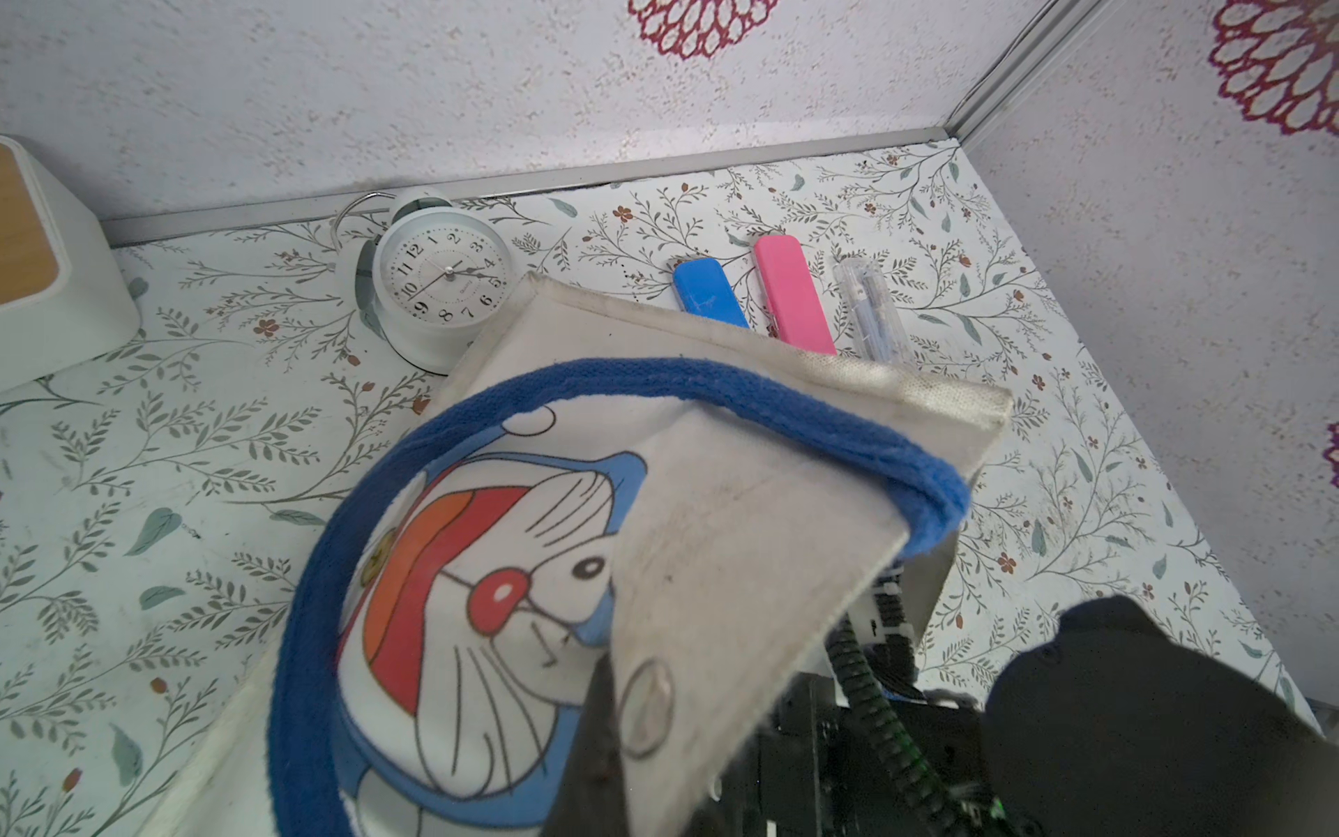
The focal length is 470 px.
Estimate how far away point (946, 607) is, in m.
0.392
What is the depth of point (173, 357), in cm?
33.0
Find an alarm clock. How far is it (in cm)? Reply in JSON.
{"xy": [434, 274], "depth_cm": 34.5}
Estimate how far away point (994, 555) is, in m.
0.420
